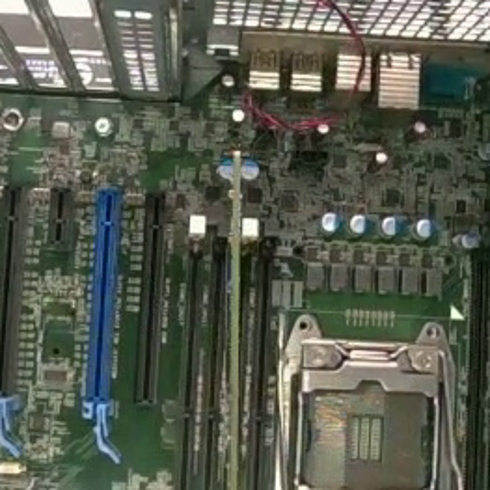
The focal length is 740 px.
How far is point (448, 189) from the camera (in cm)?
32.5
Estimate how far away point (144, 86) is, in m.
0.31
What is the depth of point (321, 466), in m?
0.31
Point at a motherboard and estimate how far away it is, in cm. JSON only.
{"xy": [142, 323], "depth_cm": 31.5}
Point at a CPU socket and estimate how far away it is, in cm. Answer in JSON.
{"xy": [366, 448], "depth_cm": 31.3}
